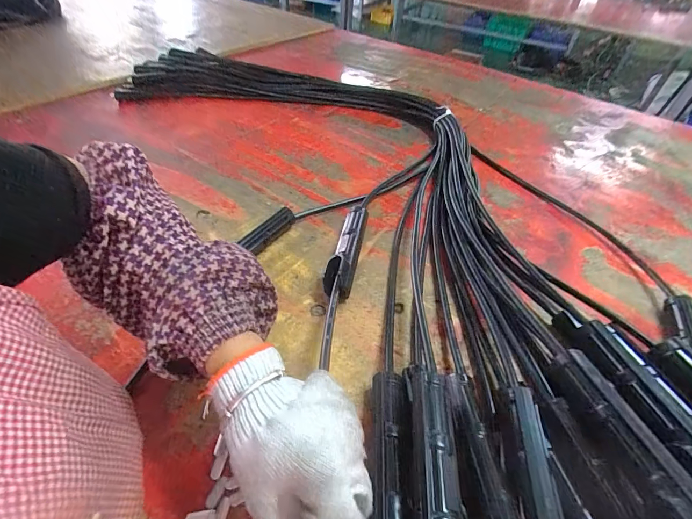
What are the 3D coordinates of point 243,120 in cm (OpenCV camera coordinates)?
(-21.2, -28.7, 71.1)

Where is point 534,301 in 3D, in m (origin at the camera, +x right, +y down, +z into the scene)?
(0.228, 0.050, 0.416)

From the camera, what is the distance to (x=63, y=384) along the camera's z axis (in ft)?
0.705

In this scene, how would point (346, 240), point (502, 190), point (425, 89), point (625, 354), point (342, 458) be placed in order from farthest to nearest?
point (425, 89) → point (502, 190) → point (346, 240) → point (625, 354) → point (342, 458)

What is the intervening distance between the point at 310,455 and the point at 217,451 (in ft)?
0.459

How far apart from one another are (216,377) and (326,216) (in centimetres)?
32.7

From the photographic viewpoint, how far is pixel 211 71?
30.64 inches

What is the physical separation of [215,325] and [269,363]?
0.155ft

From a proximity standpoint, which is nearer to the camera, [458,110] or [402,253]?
[402,253]

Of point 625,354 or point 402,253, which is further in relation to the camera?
point 402,253

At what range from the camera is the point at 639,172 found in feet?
2.227

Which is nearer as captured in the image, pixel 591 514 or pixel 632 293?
pixel 591 514

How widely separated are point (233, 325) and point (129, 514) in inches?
5.64

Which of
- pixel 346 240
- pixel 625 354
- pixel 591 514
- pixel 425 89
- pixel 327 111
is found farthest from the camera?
pixel 425 89

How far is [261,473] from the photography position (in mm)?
203

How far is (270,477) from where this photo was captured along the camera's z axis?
201mm

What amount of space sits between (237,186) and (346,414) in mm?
437

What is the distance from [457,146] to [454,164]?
0.054m

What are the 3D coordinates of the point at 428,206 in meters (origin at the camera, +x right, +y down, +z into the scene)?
(0.129, -0.083, 0.538)

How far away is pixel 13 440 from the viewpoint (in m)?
0.171

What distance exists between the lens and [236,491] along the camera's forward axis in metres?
0.278

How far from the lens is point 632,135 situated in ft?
2.561

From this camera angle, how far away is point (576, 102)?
86.5 centimetres
